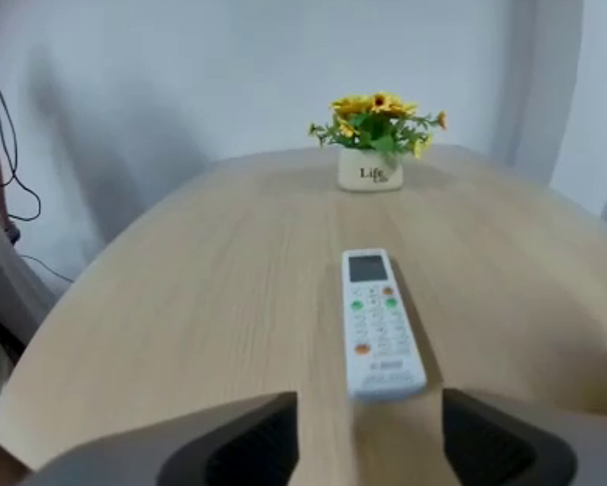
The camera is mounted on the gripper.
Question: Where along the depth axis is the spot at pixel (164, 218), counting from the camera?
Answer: 47.8 centimetres

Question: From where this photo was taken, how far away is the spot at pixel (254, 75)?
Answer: 78.8 centimetres

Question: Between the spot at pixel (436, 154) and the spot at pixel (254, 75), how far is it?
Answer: 68.7 centimetres

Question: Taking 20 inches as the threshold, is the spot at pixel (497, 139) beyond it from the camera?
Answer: yes

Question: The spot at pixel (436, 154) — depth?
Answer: 65.4 centimetres

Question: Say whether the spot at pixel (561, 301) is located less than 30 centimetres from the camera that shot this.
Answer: yes

